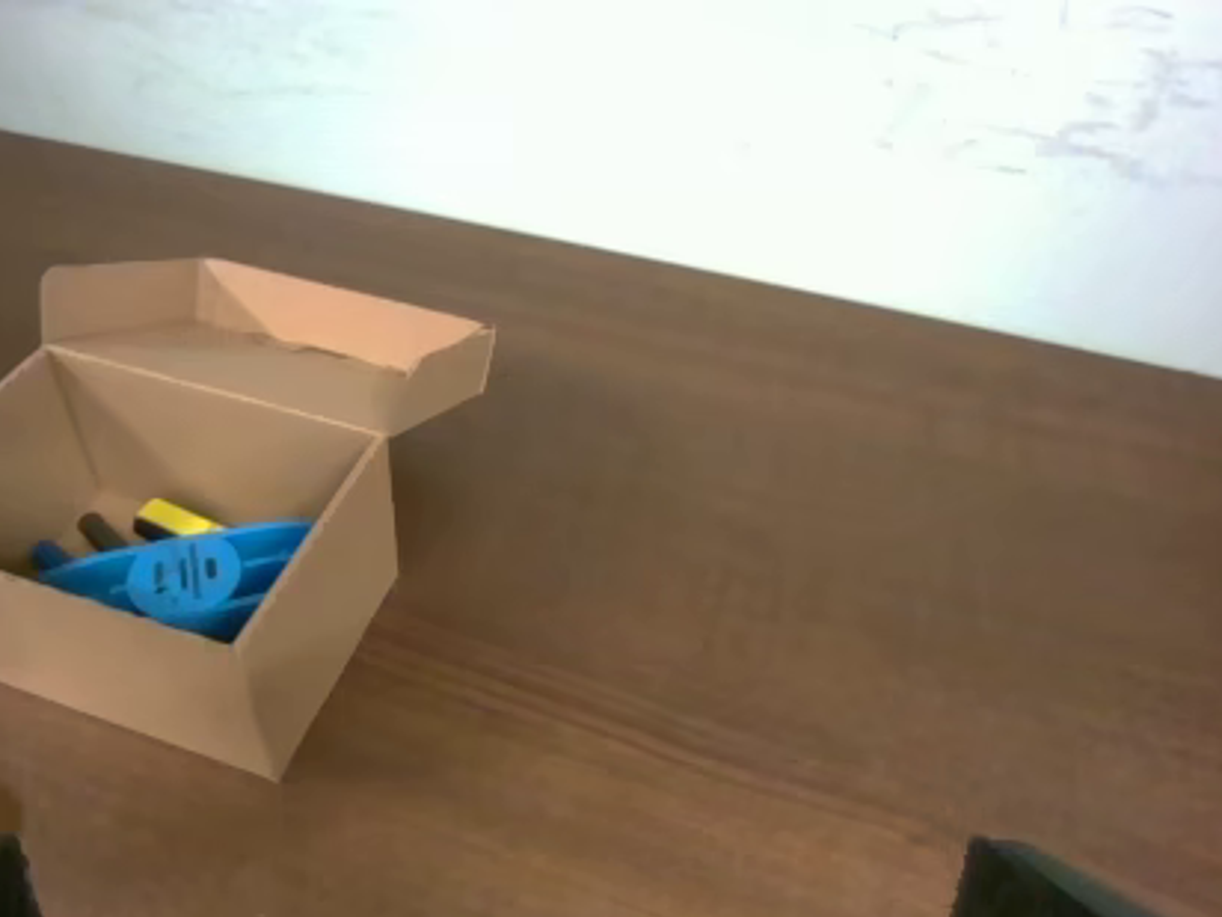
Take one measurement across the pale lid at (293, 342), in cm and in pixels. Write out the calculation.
True span ≈ 23.7 cm
Opposite edges: (42, 280), (483, 390)
Span in the image = sqrt((483 - 42)^2 + (390 - 280)^2) = 455 px
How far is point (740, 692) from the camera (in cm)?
47.2
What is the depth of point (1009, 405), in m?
0.629
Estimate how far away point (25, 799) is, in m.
0.427
